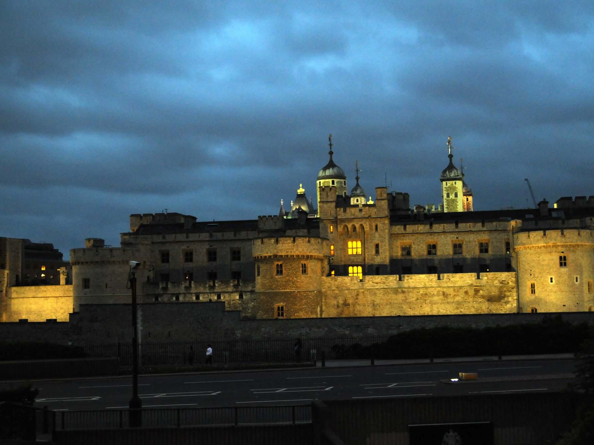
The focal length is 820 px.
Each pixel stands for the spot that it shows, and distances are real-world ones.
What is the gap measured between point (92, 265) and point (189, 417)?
37081 millimetres

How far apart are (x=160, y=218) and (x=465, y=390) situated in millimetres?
53365

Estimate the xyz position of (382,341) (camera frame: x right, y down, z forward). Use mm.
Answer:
(4855, 6762, 46655)

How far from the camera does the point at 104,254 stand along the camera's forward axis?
59.3 metres

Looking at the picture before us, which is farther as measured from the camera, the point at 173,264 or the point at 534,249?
the point at 173,264

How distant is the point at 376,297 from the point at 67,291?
88.5 ft

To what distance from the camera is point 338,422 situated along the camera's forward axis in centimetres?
2272

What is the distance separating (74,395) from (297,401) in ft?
32.7

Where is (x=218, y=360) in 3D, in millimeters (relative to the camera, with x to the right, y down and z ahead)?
(-4466, 7815, 46630)

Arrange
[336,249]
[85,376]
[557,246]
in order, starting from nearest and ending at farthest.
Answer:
[85,376] < [557,246] < [336,249]

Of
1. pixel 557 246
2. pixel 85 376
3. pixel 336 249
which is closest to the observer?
pixel 85 376

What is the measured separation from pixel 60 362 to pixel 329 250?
2411cm

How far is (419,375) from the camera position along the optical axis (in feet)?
109

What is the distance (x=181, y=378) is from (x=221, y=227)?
37.9m

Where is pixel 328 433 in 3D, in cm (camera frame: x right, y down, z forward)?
(79, 535, 2088)

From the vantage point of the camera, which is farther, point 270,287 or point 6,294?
point 6,294

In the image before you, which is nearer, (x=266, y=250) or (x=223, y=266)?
(x=266, y=250)

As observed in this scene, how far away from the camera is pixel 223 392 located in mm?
30228

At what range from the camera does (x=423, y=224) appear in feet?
218

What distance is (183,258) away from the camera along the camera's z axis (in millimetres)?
70143

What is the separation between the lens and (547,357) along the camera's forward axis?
38.8 meters

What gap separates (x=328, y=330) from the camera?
4876cm

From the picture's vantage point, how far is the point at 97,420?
2380cm
